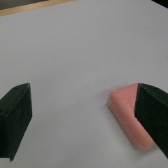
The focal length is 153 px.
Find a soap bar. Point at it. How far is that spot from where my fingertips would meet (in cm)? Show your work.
Where the fingertips would meet: pixel (80, 94), depth ≈ 11.4 cm
Soap bar: pixel (128, 117), depth ≈ 17.8 cm
Ahead = object depth − fingertip depth = 17.8 − 11.4 = 6.4 cm
Right of the fingertips ≈ 6.2 cm
Down from the fingertips ≈ 3.1 cm
Distance = √(ahead² + right² + down²) = √(6.4² + 6.2² + 3.1²) = 9.4 cm
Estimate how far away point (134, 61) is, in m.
0.279
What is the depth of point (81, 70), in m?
0.256
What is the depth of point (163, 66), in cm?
27.7
